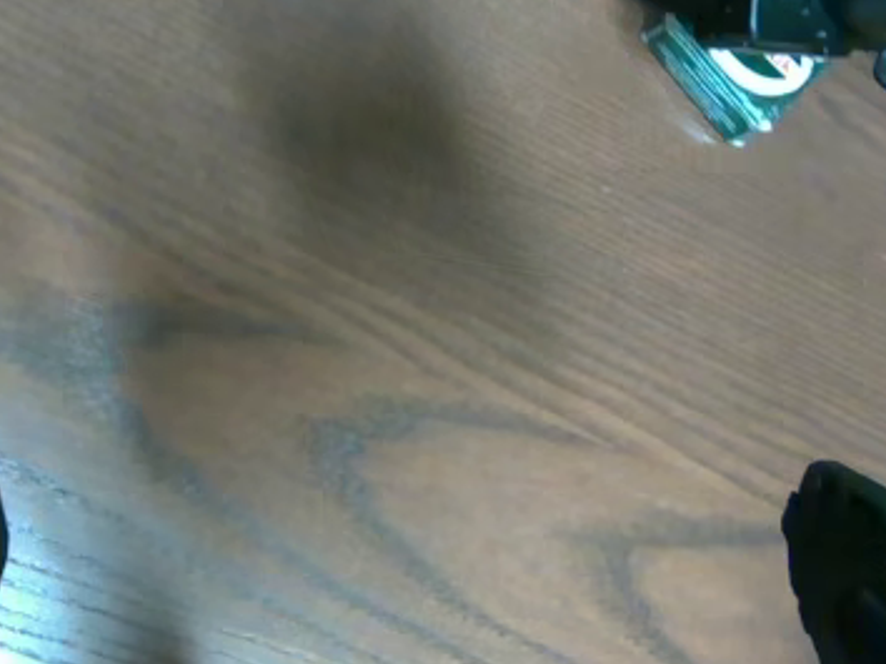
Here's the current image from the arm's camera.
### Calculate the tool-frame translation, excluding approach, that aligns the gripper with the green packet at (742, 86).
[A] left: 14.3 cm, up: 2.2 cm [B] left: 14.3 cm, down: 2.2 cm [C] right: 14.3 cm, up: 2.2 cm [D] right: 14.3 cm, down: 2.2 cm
D

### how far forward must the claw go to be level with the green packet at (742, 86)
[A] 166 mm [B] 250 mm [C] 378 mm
B

